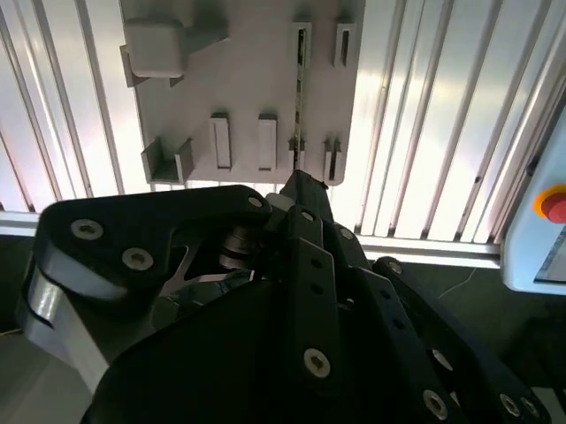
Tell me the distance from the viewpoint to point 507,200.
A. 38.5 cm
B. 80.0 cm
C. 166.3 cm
A
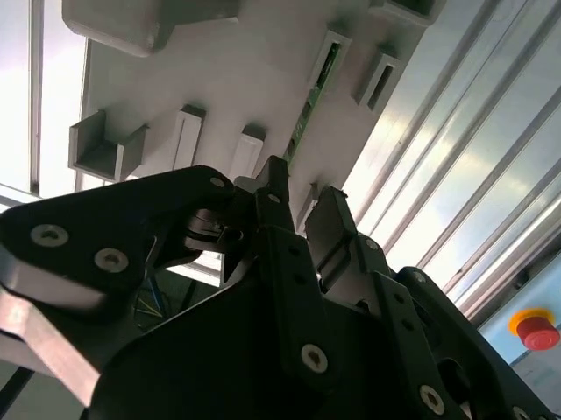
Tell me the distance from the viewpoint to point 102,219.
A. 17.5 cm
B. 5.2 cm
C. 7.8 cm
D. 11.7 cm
C
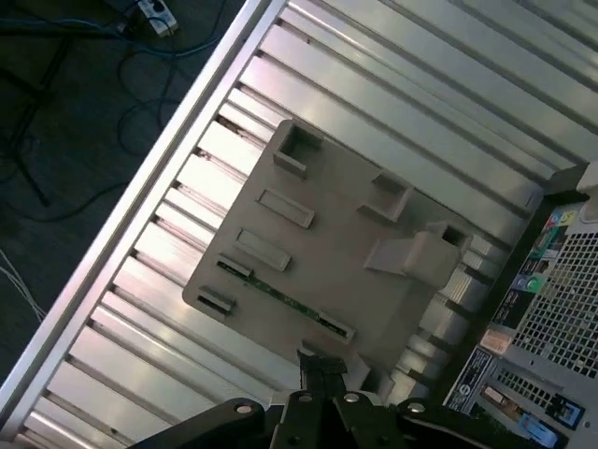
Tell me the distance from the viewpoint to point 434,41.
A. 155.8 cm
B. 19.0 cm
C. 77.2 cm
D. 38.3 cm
D
